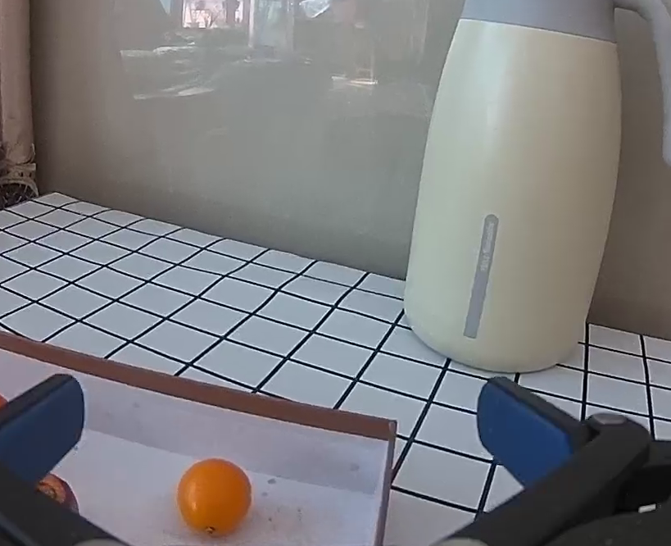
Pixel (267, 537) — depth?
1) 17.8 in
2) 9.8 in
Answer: 2
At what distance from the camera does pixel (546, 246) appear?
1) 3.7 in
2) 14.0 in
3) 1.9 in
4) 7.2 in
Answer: 2
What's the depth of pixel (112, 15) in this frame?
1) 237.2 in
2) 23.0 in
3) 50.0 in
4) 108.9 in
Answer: 2
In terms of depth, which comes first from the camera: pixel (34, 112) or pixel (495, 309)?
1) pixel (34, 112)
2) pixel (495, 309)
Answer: 2
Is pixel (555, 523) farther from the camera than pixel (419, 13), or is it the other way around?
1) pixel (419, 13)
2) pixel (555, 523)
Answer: 1
